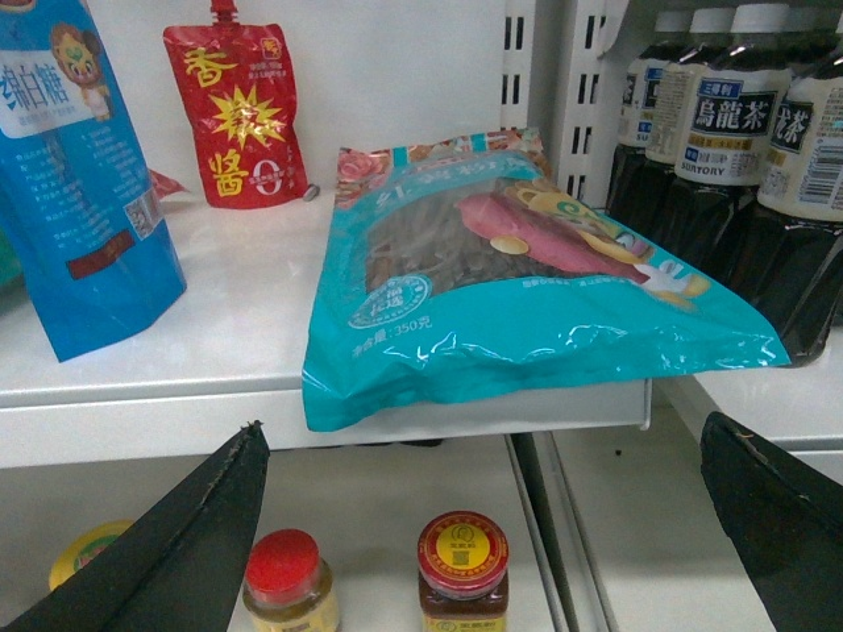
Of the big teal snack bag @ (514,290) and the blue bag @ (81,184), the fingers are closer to the big teal snack bag.
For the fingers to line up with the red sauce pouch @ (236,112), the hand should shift one hundred seventy-five millimetres left.
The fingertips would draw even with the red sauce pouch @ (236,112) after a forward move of four hundred thirteen millimetres.
